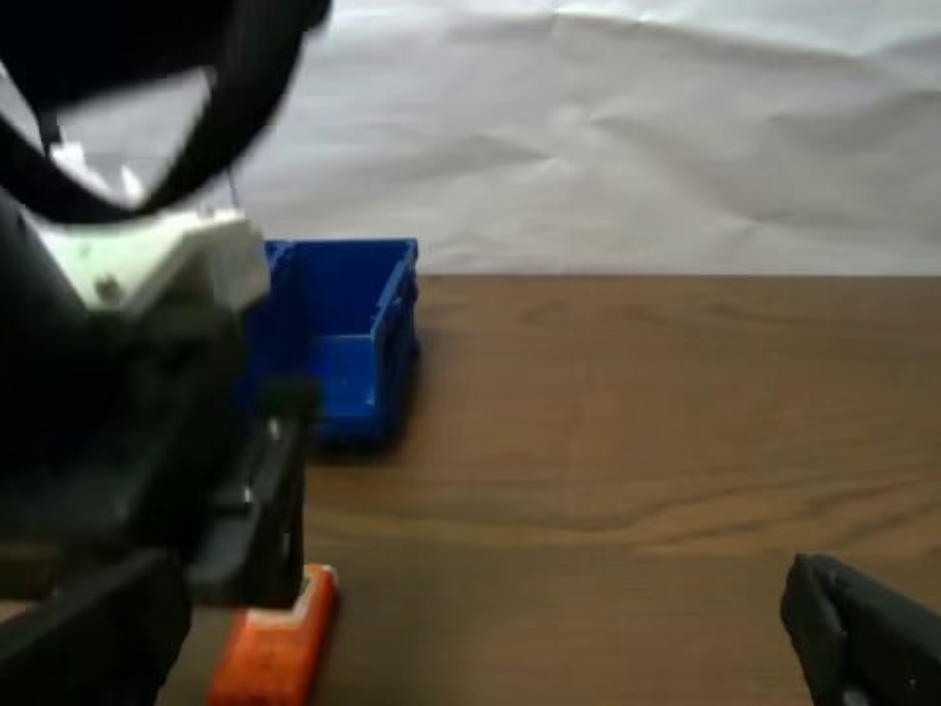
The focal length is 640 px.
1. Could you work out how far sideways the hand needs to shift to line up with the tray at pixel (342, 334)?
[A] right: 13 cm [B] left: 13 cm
[B]
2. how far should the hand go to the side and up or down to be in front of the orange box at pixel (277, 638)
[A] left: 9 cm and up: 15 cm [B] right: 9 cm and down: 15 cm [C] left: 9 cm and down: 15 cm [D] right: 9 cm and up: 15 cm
[C]
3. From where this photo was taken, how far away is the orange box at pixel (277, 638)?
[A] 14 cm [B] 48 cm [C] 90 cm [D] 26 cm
[D]
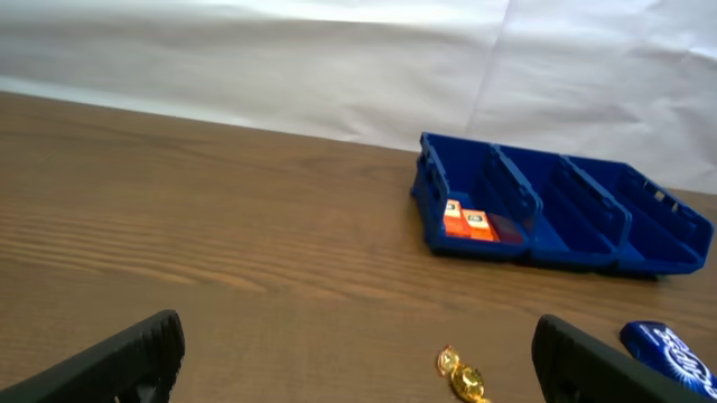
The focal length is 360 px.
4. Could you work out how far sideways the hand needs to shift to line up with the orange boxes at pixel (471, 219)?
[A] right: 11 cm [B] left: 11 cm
[A]
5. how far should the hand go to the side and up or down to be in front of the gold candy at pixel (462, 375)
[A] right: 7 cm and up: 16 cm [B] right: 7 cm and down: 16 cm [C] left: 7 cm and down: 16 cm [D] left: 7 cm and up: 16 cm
[B]
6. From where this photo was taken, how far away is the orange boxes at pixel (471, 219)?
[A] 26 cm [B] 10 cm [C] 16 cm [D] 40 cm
[D]
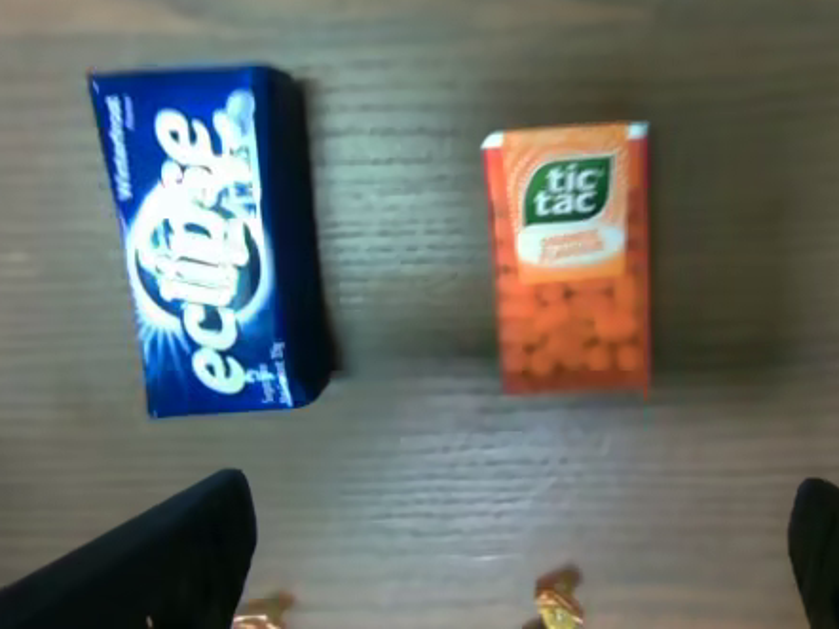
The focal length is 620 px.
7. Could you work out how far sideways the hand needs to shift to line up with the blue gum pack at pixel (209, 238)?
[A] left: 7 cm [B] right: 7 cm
[A]
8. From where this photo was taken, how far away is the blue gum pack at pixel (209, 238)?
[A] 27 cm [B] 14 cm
[B]
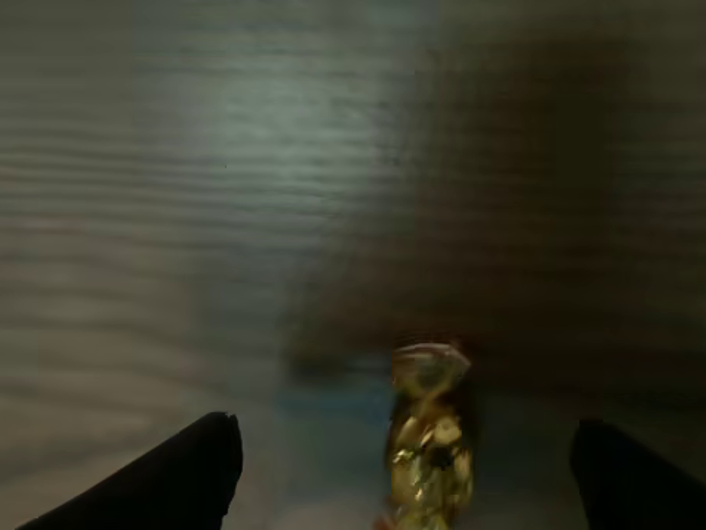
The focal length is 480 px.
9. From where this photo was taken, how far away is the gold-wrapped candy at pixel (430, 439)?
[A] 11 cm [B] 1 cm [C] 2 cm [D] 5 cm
[A]
